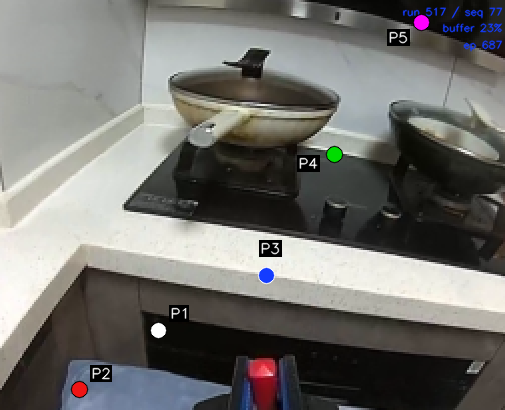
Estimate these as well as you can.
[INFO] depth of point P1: 0.598 meters
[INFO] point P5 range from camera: 0.785 meters
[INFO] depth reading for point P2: 0.367 meters
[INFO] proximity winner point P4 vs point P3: point P3
